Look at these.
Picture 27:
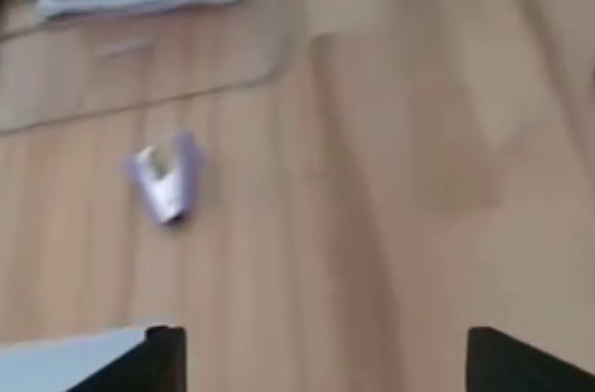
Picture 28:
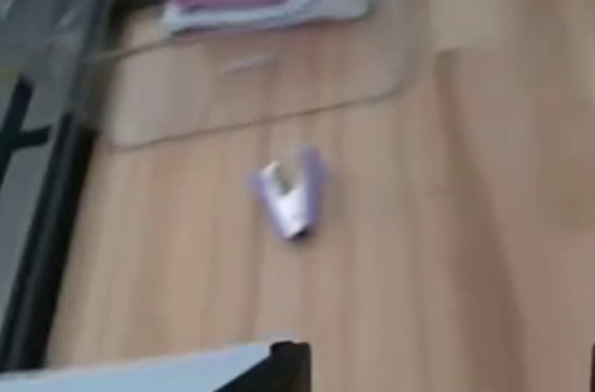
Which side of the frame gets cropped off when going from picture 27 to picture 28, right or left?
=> Right.
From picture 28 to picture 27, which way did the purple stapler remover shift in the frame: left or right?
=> Left.
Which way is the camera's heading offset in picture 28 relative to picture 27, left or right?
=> Left.
